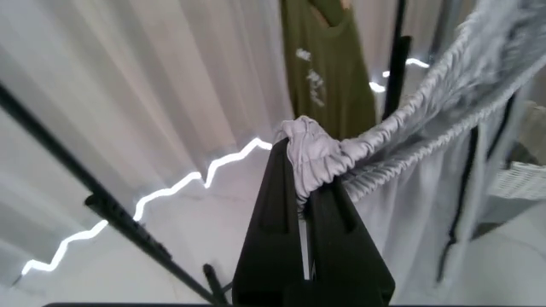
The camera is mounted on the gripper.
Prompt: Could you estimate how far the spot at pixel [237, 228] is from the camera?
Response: roughly 1.219 m

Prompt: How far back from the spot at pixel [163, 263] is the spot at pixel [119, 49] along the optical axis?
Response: roughly 0.343 m

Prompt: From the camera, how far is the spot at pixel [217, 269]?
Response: roughly 1.101 m

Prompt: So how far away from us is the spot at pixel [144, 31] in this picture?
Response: roughly 0.988 m

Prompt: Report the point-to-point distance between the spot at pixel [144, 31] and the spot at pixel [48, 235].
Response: roughly 1.011 m

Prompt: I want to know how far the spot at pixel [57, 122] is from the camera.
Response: roughly 1.000 m

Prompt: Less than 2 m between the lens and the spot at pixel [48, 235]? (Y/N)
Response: Y

